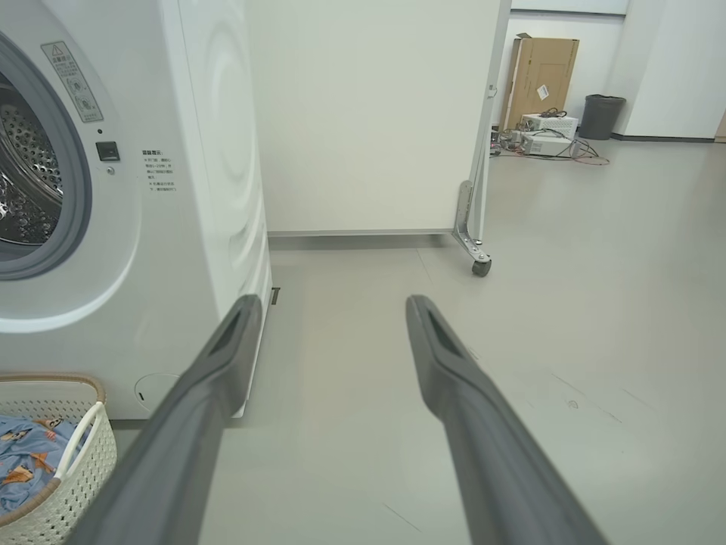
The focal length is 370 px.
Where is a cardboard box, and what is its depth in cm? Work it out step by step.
Location: (546, 72)
Edge pixels: (509, 79), (568, 90)
Size in pixels = sqrt((568 - 509)^2 + (90 - 79)^2) = 60 px
Actual size: about 43.7 cm
Distance = focal length * actual size / size in pixels = 370 * 43.7 / 60 = 269.5 cm
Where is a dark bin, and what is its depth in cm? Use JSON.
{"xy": [605, 115], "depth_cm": 244.5}
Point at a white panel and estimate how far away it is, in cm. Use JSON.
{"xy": [364, 113], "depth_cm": 96.6}
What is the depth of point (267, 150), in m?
1.01
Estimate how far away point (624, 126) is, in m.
2.41
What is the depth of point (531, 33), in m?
2.47
